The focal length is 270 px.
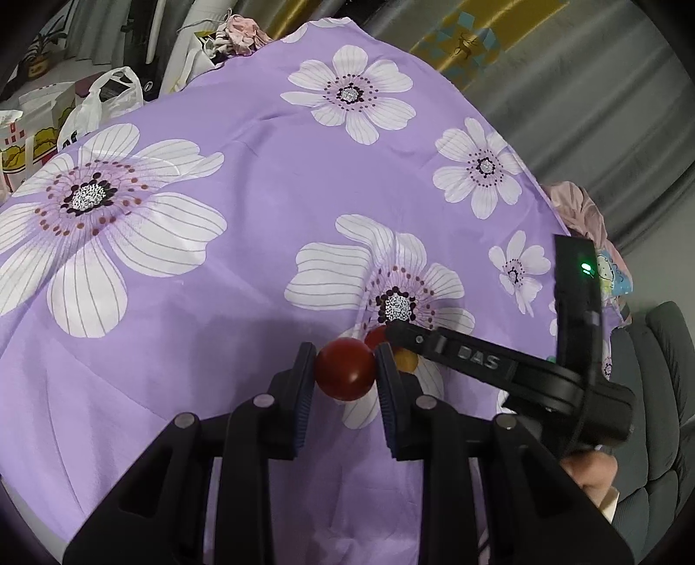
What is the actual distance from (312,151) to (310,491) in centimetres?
37.8

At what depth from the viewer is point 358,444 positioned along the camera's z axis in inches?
6.86

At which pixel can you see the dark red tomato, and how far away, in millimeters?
[345, 369], 114 millimeters

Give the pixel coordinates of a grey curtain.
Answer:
[586, 100]

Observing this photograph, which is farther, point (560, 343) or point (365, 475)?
point (365, 475)

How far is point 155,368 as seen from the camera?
0.125 metres

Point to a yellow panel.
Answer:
(473, 39)

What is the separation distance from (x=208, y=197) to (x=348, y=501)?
261 millimetres

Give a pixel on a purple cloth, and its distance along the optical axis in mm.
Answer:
(269,183), 256 mm

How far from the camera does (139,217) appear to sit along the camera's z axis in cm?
15.3

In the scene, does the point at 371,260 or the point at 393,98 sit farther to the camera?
the point at 393,98

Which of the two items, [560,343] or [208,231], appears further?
[208,231]

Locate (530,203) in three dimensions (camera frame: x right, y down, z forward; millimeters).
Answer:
(463, -207, 539)

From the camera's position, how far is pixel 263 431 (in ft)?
0.221

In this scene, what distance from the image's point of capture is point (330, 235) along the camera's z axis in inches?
10.20

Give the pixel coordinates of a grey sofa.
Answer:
(660, 391)

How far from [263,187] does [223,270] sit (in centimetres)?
10.8

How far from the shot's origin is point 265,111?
318 mm

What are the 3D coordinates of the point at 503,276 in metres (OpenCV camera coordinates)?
(0.370, -0.020, 0.559)

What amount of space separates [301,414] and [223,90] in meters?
0.452

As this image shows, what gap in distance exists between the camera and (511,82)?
0.633 m

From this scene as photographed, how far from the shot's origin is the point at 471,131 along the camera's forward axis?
1.567 feet
